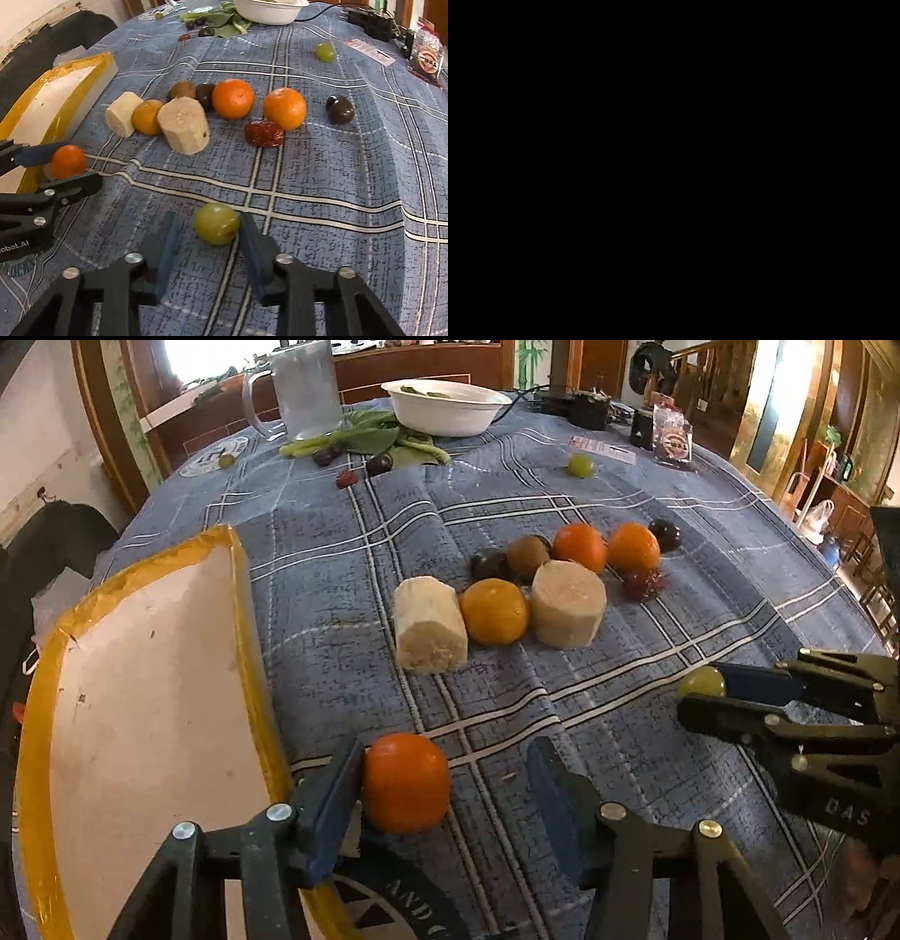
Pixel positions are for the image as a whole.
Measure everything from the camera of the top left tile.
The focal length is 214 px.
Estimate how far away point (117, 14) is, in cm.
127.1
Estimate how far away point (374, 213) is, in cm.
10.4
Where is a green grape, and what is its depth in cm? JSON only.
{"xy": [216, 223], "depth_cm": 10.6}
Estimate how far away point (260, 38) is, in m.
0.26
